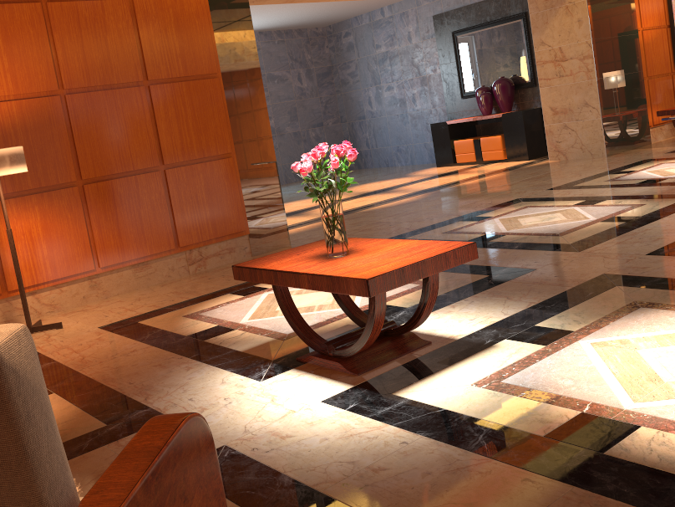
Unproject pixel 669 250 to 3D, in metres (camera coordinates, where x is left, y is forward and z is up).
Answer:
(-2.24, 5.07, 0.02)

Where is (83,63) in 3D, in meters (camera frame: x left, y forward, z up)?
(2.24, 6.40, 1.68)

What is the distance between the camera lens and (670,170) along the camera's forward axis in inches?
348

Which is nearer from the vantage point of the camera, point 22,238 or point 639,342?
point 639,342

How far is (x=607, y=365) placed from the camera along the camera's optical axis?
10.8 ft

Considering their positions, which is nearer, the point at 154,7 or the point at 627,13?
the point at 154,7

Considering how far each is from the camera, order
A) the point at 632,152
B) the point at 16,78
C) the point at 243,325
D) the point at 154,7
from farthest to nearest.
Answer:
1. the point at 632,152
2. the point at 154,7
3. the point at 16,78
4. the point at 243,325

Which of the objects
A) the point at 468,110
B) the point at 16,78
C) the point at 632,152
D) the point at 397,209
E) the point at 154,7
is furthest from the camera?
the point at 468,110

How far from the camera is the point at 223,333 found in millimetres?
4834

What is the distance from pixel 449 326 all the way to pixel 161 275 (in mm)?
3638

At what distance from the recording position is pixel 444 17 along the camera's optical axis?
14.5 meters

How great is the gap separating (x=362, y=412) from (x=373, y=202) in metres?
7.56

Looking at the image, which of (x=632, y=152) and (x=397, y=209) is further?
(x=632, y=152)

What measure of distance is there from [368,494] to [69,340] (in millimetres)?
3457

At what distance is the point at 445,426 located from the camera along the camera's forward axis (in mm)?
2937

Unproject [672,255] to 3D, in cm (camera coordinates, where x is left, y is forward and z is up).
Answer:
(-219, 493, -1)

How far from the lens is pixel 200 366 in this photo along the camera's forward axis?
4.22 m

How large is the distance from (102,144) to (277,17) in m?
8.94

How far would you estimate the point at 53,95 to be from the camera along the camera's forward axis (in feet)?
20.6

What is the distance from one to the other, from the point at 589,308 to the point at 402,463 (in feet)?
6.14

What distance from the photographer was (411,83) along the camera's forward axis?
15617mm

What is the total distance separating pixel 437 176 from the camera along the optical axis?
1268 centimetres

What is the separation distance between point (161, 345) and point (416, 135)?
1188 centimetres
